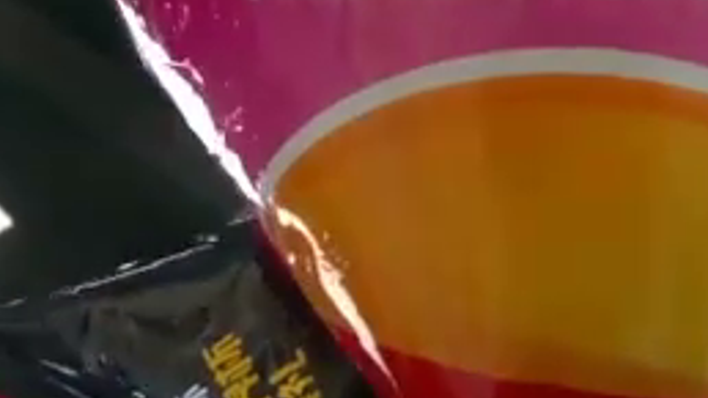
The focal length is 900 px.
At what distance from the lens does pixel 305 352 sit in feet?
0.356

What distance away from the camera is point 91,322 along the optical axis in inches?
4.63

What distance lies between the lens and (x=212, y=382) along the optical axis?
11.2 centimetres

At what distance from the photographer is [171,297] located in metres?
0.116

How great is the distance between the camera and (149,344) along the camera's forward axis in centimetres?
11.5
